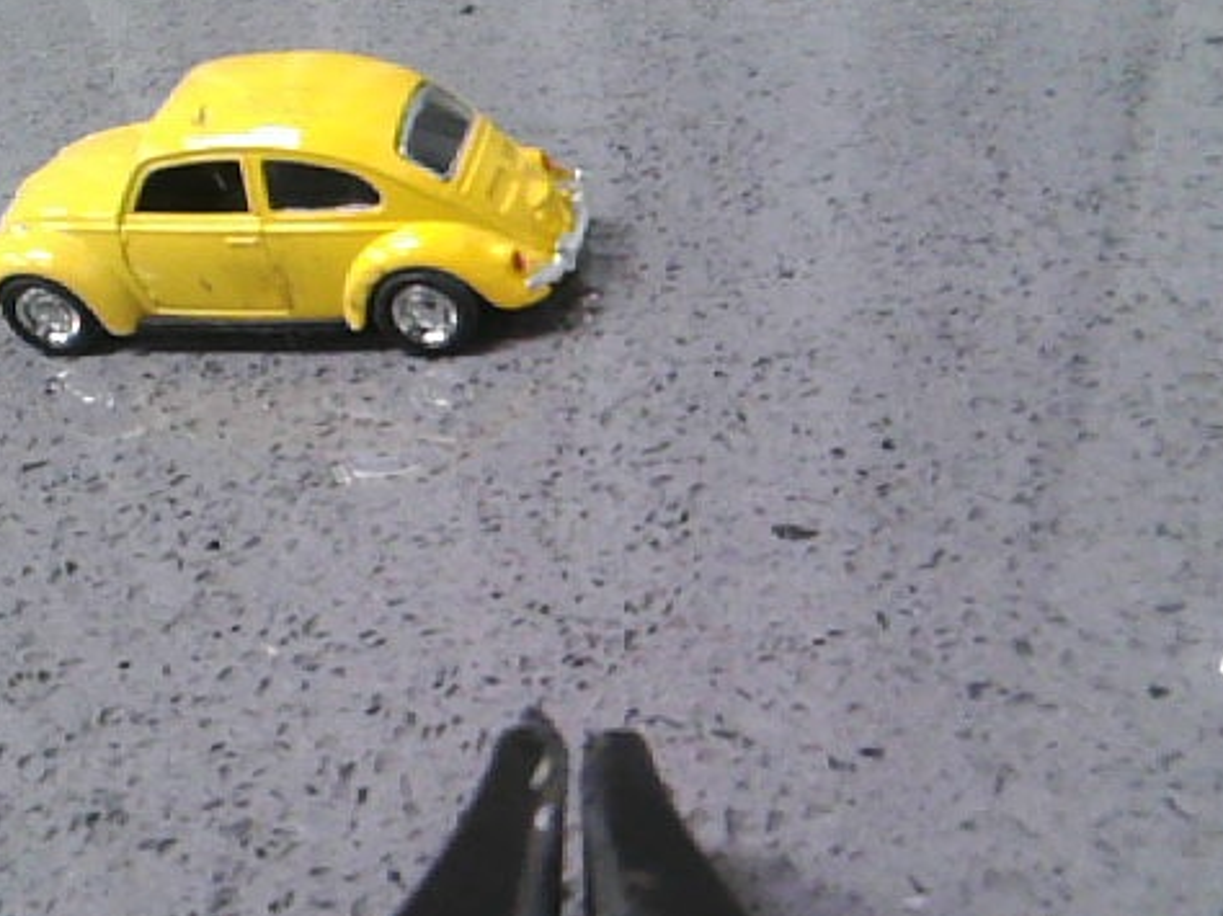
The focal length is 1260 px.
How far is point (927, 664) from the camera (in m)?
0.159
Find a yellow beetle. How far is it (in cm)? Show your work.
Position in the image: (300, 189)
Opposite edges: (14, 202), (584, 202)
Span in pixels = 584 − 14 = 570 px
Physical span ≈ 10.1 cm
Distance from the camera = focal length × physical span ÷ span in pixels = 1260 × 10.1 ÷ 570 = 22.3 cm
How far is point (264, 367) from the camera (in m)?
0.225
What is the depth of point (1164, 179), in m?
0.237
